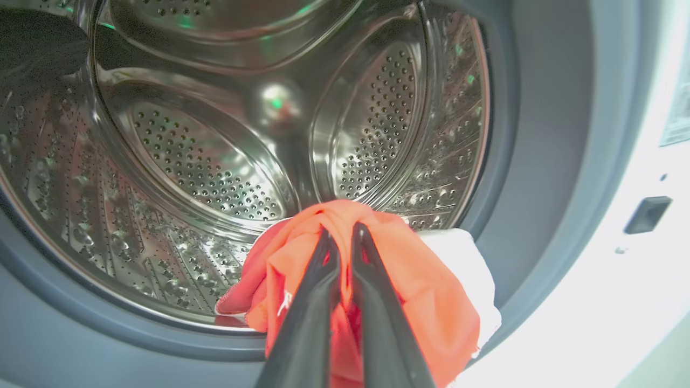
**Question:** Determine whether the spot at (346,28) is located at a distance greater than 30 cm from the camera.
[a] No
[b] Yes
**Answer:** b

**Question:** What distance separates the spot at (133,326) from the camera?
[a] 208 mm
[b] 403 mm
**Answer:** a

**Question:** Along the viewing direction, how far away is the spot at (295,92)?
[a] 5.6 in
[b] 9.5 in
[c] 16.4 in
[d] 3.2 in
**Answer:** c

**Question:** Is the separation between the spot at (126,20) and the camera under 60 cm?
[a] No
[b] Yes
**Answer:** b

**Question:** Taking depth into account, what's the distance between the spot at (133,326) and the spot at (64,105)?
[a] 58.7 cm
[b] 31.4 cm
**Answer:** b

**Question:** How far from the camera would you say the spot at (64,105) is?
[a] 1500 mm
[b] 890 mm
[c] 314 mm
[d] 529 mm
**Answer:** c

